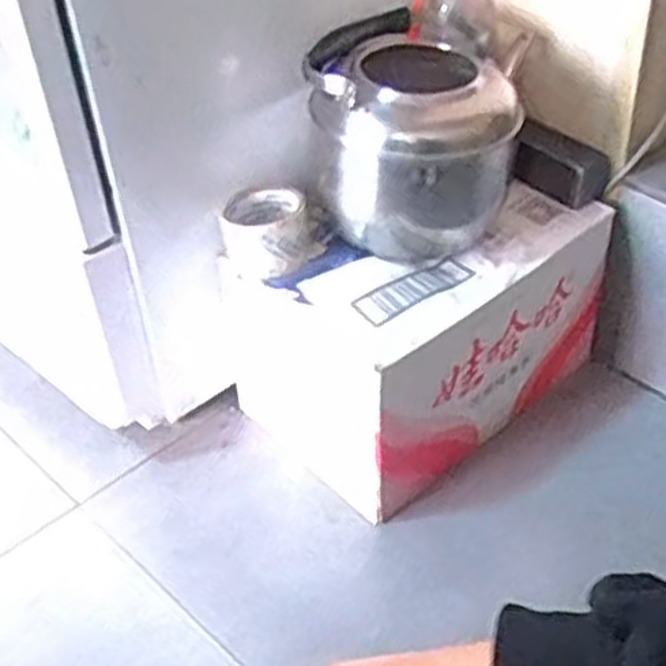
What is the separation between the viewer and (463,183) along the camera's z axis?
984mm

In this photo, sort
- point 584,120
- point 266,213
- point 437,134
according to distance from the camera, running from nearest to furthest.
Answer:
point 437,134, point 266,213, point 584,120

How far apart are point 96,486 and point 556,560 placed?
1.774ft

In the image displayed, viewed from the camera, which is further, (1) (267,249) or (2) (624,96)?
(2) (624,96)

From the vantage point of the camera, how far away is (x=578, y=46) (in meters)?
1.142

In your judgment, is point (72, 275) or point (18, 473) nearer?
point (72, 275)

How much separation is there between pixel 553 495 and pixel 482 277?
27.4 centimetres

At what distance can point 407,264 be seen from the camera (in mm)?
1023

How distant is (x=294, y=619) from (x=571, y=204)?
23.07 inches

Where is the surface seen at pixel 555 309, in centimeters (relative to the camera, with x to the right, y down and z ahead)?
(26.7, -2.8, 113.0)

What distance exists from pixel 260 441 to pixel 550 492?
1.152 feet

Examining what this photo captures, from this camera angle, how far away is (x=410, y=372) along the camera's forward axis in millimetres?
956

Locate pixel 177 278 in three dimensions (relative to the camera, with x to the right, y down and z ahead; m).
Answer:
(-0.173, -0.060, 1.072)

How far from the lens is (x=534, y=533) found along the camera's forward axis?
41.68 inches

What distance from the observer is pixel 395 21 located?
3.636ft

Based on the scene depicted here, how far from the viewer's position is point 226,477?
1.125m

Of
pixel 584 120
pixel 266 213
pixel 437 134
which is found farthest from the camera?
pixel 584 120

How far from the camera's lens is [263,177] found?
1.079 m

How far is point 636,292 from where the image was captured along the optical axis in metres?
1.168

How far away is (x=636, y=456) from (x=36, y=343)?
0.726 meters

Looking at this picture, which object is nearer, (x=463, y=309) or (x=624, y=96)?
(x=463, y=309)

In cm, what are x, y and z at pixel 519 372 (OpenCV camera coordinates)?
(22.4, 4.8, 112.8)

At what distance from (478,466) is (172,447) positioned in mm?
373
